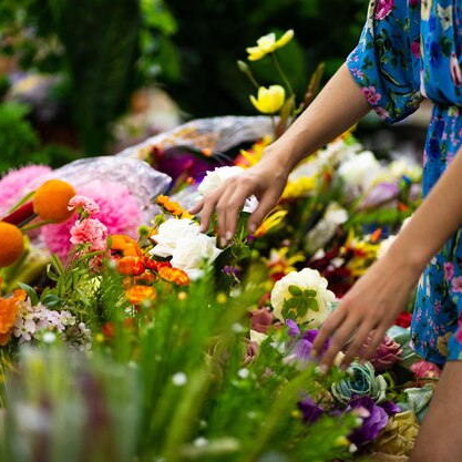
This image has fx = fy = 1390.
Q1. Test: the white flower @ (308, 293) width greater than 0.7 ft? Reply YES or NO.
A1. NO

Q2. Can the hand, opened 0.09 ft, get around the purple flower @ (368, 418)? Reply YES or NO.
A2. NO

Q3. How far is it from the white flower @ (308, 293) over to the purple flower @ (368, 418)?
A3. Around 0.8 ft, point to point.

